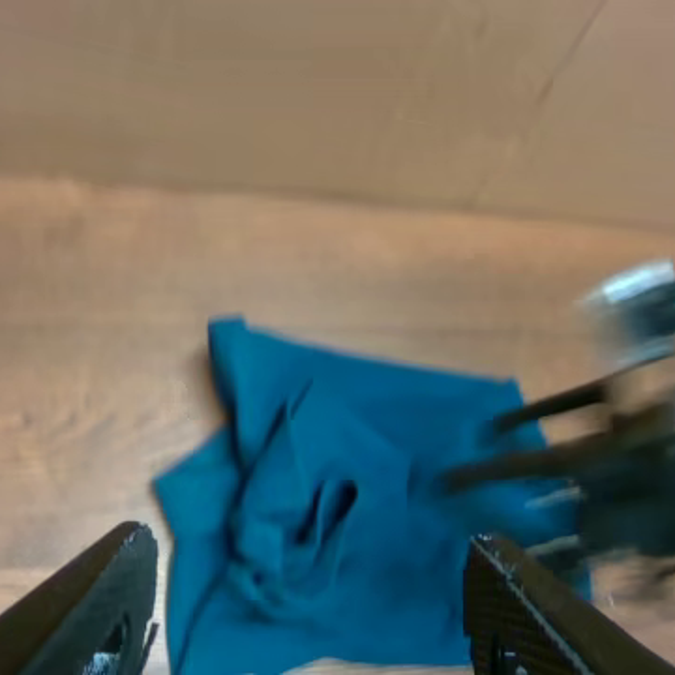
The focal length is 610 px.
> How far is the blue cloth located at column 319, row 559 laterally from where the fingertips are? In metres, please.
0.003 metres to the right
> Determine the axial distance between the fingertips and the blue cloth located at column 319, row 559. In metres, please.
0.251 metres
